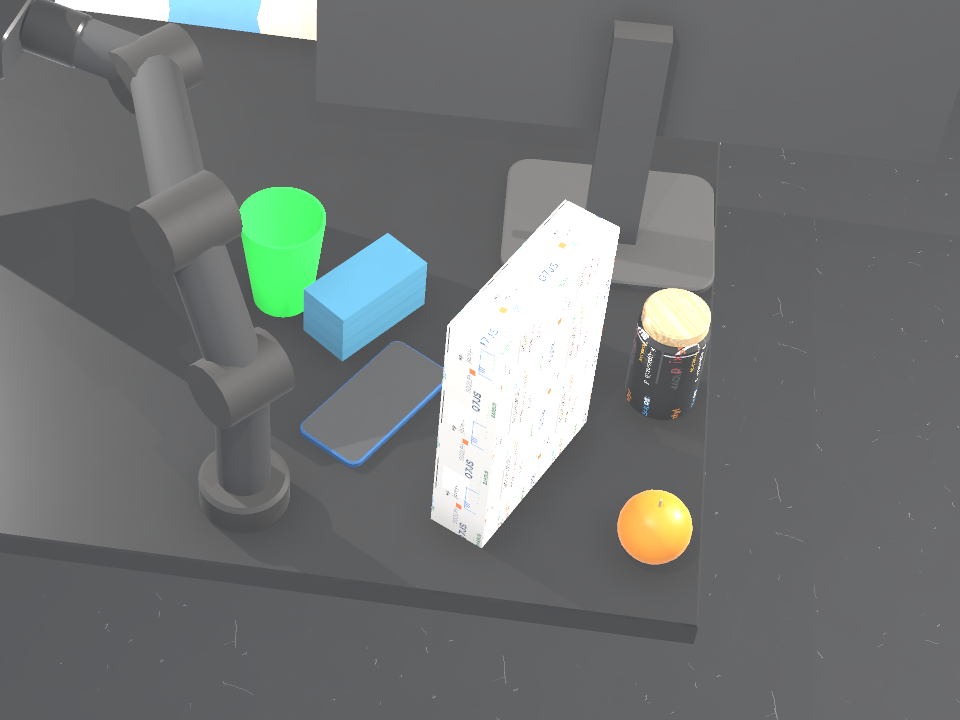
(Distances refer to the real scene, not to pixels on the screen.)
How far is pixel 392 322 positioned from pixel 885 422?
1.070m

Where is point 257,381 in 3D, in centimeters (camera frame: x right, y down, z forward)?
(-18.6, 1.8, 166.2)

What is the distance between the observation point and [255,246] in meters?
1.880

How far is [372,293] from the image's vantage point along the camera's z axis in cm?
191.1

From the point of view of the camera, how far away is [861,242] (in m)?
3.026

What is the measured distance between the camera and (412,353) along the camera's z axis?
6.342 ft

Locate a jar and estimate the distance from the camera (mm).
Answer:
[668, 354], 1832 mm

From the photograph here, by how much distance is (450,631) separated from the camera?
2.518 m

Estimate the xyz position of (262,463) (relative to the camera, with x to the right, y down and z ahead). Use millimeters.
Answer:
(-192, 91, 1752)

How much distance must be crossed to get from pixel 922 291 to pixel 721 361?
35.3cm

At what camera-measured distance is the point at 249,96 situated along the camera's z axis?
2.170m

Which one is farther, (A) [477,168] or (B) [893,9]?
(A) [477,168]

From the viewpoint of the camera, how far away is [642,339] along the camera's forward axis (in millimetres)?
1843

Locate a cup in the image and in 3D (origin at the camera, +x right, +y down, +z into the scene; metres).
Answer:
(282,266), at (-0.189, -0.089, 1.894)

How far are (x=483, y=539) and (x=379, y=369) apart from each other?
0.223 metres

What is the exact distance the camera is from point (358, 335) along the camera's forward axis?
6.315ft

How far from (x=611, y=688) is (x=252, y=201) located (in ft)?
2.903

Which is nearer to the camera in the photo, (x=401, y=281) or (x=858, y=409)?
(x=401, y=281)

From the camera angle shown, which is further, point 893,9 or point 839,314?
point 839,314
